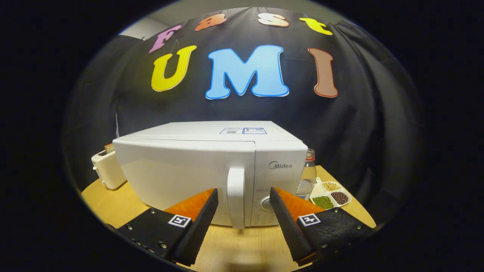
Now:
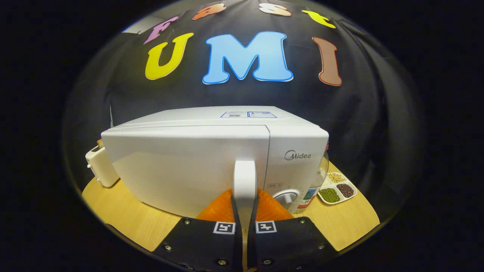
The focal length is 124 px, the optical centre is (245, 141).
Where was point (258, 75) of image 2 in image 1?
[256, 91]
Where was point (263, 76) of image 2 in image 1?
[261, 91]
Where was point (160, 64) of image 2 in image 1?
[166, 76]
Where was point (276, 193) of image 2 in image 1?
[265, 197]
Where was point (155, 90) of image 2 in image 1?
[162, 101]
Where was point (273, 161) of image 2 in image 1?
[259, 170]
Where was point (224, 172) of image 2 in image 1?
[219, 177]
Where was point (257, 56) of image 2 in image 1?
[255, 71]
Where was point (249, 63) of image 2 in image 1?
[248, 79]
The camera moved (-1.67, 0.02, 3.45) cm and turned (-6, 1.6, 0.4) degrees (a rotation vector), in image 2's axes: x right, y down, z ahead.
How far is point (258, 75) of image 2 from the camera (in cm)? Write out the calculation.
Same point in image 1: (256, 91)
Lens distortion: too large to triangulate
Depth by eye ~ 39.9 cm
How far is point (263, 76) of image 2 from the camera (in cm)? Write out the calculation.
Same point in image 1: (261, 91)
Lens distortion: too large to triangulate
Depth by eye ~ 39.9 cm
